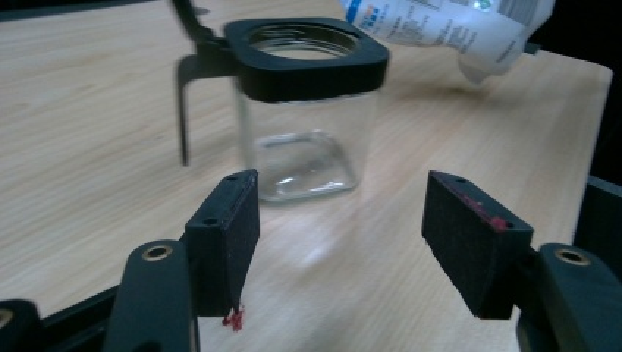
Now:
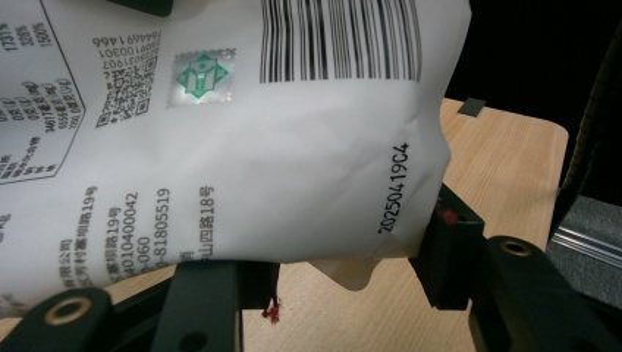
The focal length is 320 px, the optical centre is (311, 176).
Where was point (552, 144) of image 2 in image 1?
[597, 83]
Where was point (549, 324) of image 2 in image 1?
on the gripper
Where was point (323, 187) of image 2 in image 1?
out of view
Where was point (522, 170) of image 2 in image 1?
[574, 93]
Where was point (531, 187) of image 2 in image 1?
[581, 102]
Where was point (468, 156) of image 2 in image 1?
[529, 81]
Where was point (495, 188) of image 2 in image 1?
[553, 100]
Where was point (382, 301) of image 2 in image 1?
[482, 145]
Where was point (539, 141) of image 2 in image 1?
[585, 78]
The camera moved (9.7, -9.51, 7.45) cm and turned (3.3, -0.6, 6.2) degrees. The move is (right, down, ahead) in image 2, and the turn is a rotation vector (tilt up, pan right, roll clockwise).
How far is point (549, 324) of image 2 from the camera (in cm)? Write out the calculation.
In image 1: it moves with the camera, so can't triangulate
Depth: about 4.9 cm
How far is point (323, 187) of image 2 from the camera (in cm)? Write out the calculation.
In image 1: out of view, so can't triangulate
Depth: about 5.5 cm
